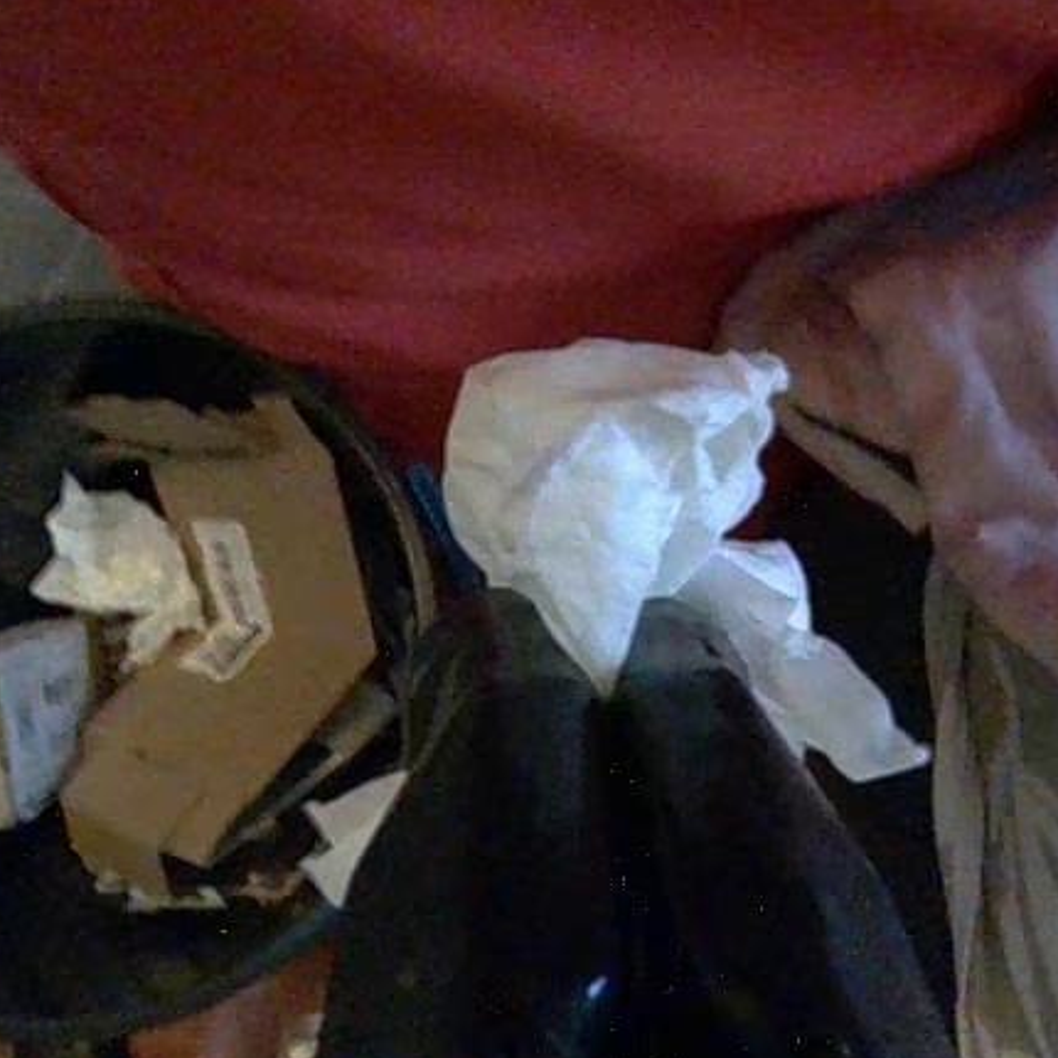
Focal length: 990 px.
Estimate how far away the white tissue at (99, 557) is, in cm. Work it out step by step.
Actual size ~ 9.8 cm
Endpoints: (48, 517), (193, 631)
Apparent size = sqrt((193 - 48)**2 + (631 - 517)**2) = 184 px
Distance from the camera = focal length * actual size / apparent size = 990 * 9.8 / 184 = 52.7 cm
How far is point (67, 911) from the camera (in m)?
0.461
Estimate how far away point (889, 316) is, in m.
0.285
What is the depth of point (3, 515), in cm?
50.7
